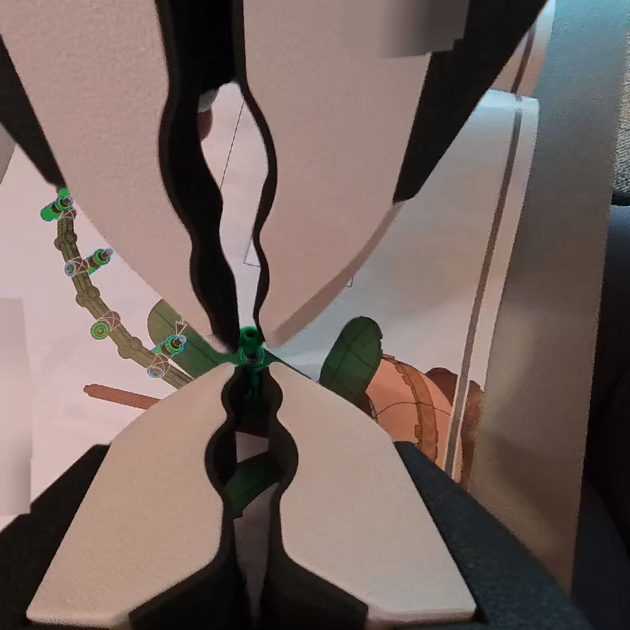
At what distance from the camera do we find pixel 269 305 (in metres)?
0.105

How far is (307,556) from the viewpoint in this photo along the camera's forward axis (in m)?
0.066

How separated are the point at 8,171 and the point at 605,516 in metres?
0.335

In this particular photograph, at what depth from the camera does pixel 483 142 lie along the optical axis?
0.611 ft

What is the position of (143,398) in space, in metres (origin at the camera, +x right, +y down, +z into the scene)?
(-0.055, 0.027, 0.139)

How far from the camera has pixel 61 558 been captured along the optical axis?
0.201 feet

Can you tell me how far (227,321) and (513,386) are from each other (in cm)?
9.4

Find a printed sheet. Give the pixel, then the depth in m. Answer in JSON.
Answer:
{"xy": [59, 385], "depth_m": 0.137}

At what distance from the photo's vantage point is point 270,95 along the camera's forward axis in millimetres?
77

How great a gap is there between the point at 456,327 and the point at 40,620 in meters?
0.139

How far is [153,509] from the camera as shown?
2.83 inches

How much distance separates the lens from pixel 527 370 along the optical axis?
0.511ft

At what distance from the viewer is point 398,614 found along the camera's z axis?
59mm

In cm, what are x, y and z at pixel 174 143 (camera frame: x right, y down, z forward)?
(-2.5, -2.8, 8.4)
